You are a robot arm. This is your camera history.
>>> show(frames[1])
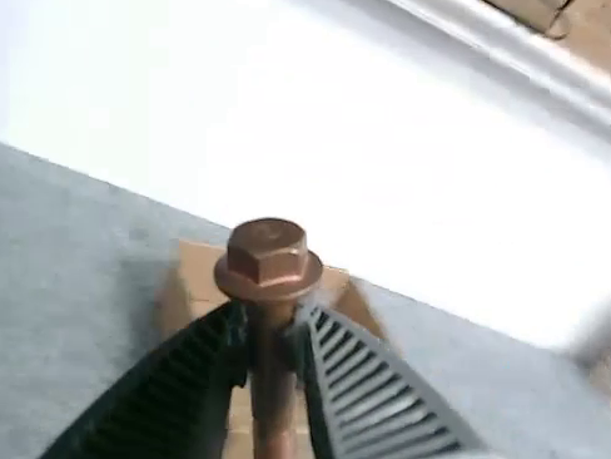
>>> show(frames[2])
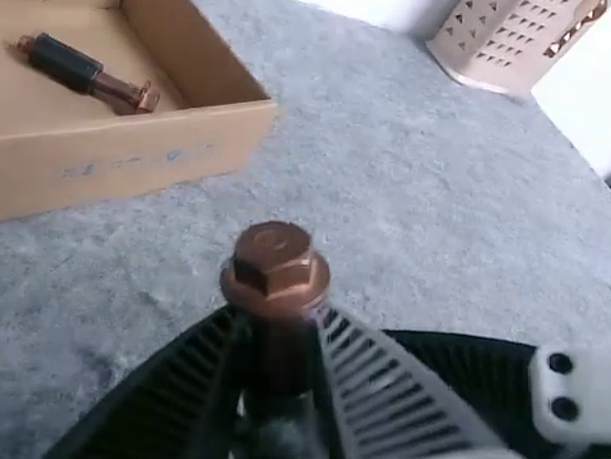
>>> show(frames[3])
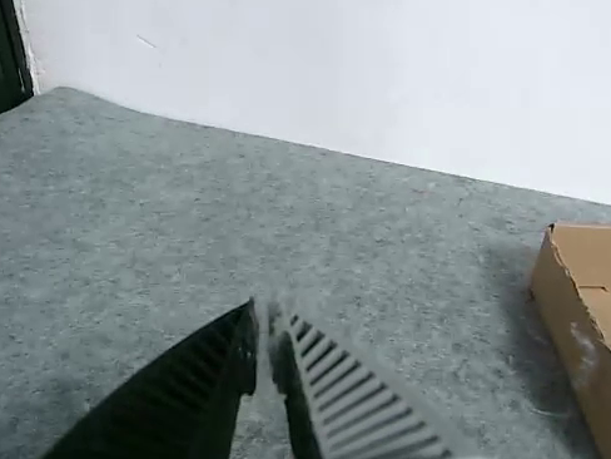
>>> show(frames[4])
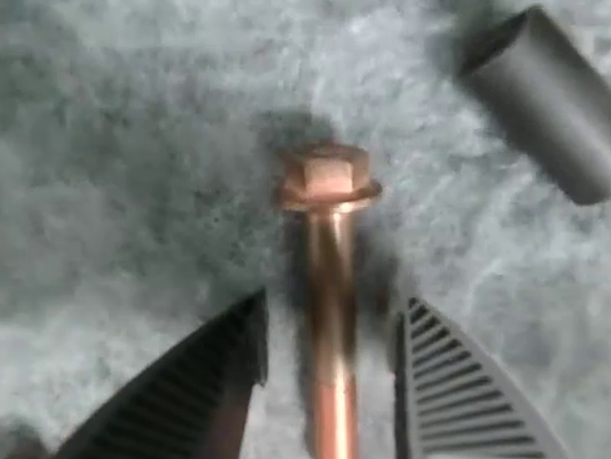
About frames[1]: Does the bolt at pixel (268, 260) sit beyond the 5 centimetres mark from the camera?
yes
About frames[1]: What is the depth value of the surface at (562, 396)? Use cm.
61.8
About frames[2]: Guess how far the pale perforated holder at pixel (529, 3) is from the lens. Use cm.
57.8
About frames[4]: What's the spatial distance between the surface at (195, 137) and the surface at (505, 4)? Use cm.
6.4
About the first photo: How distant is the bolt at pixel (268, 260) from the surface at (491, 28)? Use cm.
44.4
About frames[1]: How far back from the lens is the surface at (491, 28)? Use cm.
47.7
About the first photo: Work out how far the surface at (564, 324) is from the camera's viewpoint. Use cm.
66.3
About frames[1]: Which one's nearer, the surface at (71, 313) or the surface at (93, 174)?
surface at (71, 313)
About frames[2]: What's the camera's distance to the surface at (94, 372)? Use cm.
20.4
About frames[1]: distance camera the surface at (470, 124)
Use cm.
52.9
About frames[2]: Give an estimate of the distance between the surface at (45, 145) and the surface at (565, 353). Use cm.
17.9
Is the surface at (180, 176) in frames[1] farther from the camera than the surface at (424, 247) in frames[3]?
yes
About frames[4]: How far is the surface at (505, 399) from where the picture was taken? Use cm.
9.7
